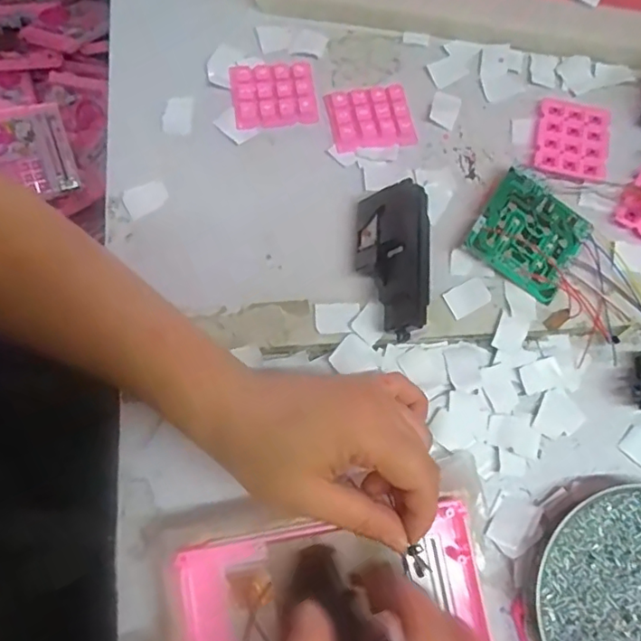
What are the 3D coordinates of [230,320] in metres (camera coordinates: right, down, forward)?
(-0.059, 0.000, 0.371)

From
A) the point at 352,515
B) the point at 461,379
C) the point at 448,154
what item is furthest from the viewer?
the point at 448,154

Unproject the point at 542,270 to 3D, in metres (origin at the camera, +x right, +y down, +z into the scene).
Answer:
(0.150, -0.033, 0.382)

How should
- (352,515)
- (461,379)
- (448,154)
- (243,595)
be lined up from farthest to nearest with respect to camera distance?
(448,154) → (461,379) → (243,595) → (352,515)

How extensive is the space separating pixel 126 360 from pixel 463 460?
207mm

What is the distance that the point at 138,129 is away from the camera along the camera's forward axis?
401 mm

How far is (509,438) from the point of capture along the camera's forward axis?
0.364 m

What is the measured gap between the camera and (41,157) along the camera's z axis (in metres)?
0.826

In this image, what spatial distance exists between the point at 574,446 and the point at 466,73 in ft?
0.914

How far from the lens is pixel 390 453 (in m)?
0.265

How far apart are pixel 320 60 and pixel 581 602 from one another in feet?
1.338

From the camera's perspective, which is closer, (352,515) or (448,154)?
(352,515)

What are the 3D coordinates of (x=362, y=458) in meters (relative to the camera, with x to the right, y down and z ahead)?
(0.020, 0.065, 0.265)

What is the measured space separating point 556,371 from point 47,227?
0.322m

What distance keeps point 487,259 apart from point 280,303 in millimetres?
141

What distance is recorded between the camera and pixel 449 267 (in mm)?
382

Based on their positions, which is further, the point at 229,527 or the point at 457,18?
the point at 457,18

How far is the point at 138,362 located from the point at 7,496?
6.15 inches

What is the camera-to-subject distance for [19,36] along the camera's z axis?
3.267 feet

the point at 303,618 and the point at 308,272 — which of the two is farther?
the point at 308,272

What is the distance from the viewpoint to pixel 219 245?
1.264ft

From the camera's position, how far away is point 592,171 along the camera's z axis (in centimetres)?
40.1

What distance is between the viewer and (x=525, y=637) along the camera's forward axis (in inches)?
13.17
